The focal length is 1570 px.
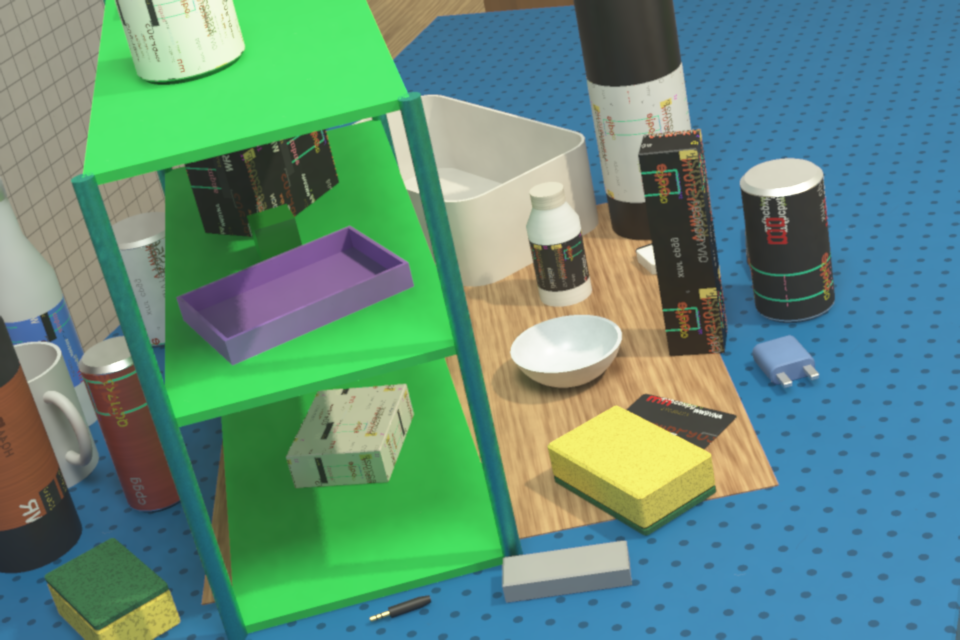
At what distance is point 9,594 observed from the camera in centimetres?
116.5

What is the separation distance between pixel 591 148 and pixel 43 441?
746 mm

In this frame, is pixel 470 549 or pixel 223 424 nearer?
pixel 470 549

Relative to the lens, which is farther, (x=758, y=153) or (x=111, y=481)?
(x=758, y=153)

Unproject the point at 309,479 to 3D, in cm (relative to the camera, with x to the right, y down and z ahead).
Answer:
(-13.0, 12.2, 119.5)

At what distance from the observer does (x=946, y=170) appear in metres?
1.487

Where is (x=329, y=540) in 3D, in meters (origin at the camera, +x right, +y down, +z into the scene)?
(-0.109, 0.159, 1.132)

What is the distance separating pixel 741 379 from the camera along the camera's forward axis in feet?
4.039

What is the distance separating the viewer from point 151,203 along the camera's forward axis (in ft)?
6.215

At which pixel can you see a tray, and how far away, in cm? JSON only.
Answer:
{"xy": [294, 293], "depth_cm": 110.4}

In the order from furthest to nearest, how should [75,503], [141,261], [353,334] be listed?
[141,261], [75,503], [353,334]

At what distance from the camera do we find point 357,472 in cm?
118.4

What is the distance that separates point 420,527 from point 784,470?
263 mm

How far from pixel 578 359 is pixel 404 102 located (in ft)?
1.417

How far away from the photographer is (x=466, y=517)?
1124 mm

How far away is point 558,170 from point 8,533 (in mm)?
600

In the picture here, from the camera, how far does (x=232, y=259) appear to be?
118.4 centimetres

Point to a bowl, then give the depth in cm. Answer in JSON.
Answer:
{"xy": [567, 349], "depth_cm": 130.9}

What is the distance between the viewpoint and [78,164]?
1.763 meters
